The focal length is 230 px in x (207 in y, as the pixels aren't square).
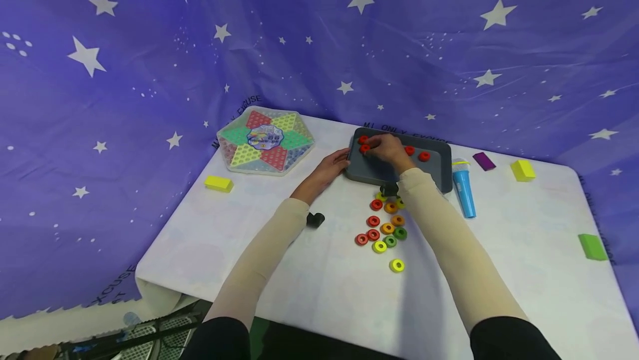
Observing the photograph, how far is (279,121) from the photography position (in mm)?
699

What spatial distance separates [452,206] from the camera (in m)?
0.403

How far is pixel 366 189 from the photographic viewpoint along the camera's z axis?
0.595 m

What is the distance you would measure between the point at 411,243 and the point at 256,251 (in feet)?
1.118

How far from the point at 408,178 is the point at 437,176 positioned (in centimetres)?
20.8

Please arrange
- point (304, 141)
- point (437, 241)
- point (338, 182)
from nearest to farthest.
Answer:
point (437, 241), point (338, 182), point (304, 141)

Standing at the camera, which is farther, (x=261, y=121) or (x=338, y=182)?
(x=261, y=121)

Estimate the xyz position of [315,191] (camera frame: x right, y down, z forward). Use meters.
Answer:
(-0.007, 0.027, 0.524)

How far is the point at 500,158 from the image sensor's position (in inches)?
25.42

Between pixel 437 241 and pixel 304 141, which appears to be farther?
pixel 304 141

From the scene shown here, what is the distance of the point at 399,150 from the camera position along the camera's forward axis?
517 millimetres

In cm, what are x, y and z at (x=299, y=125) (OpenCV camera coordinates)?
(-5.6, -18.5, 69.3)

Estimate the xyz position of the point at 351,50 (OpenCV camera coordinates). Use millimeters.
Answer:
(75, -332, 527)

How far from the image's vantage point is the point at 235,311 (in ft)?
1.082

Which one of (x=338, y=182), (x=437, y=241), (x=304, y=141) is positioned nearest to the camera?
(x=437, y=241)

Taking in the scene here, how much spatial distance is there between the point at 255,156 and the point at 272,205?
0.533 ft

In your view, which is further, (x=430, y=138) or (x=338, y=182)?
(x=430, y=138)

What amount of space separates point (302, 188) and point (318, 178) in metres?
0.047

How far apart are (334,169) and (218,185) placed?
0.951 feet

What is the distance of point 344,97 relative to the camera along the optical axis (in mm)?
657

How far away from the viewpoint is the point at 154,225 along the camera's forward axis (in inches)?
20.05

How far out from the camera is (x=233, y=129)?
0.683 metres

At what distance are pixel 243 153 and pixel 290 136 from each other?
145 mm
